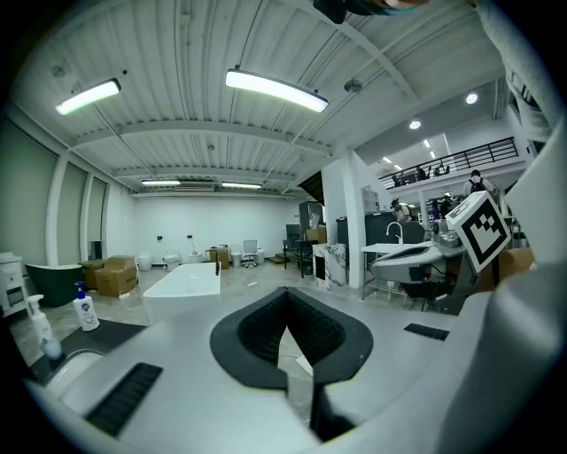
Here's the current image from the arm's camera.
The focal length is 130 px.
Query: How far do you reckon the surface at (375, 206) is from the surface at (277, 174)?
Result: 3.17 metres
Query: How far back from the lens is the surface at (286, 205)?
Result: 5.74 metres
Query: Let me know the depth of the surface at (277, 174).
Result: 3.94 metres
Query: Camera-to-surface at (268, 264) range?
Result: 4.47 metres
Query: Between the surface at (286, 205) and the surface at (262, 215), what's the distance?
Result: 1.17 metres
